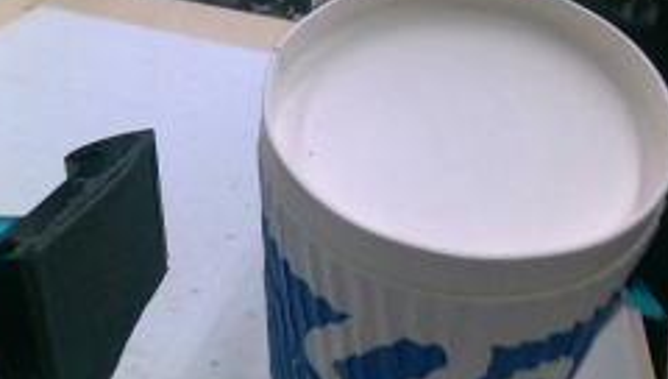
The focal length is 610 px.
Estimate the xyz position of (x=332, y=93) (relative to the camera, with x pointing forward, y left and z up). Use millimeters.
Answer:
(89, 0, 14)

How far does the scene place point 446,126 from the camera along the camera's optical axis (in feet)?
0.274

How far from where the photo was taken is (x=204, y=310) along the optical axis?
30.3 centimetres

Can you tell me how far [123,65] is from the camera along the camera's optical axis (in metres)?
0.482

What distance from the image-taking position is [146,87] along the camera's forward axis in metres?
0.460

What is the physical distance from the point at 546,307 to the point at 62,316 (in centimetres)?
5.7

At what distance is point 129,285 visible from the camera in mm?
88

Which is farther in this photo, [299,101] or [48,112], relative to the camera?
[48,112]

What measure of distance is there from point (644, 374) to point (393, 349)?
0.276 m

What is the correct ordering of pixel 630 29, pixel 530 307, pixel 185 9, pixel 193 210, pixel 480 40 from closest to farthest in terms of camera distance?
1. pixel 530 307
2. pixel 480 40
3. pixel 630 29
4. pixel 193 210
5. pixel 185 9

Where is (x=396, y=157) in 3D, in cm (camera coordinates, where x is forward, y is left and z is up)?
(8.0, -0.8, 0.4)

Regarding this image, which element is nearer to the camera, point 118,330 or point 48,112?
point 118,330

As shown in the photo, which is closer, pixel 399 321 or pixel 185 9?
pixel 399 321

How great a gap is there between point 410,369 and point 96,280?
42 millimetres

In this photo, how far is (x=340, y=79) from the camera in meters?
0.092

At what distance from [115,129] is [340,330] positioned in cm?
37.1

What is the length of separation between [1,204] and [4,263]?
1.041 ft

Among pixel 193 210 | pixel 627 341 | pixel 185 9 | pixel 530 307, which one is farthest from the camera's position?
pixel 185 9

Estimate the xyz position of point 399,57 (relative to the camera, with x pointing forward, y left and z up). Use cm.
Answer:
(9.5, -1.0, 2.1)

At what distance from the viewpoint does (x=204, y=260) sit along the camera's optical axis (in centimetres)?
32.9

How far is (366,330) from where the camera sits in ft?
0.252

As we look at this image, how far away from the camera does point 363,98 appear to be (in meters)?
0.088

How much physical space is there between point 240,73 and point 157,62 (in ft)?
0.228
